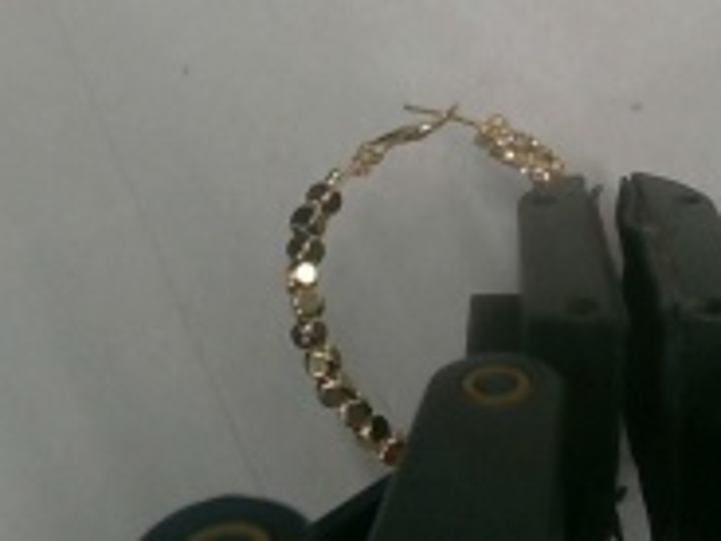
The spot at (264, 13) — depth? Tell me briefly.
Roughly 13.1 cm from the viewpoint.
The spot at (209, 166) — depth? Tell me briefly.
It's 13.0 cm away.
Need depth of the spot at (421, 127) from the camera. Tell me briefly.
The camera is 12.1 cm from the spot at (421, 127).
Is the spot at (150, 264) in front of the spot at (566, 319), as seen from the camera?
No
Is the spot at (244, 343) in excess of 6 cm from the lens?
Yes
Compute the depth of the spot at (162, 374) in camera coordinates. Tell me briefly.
The spot at (162, 374) sits about 12.7 cm away.
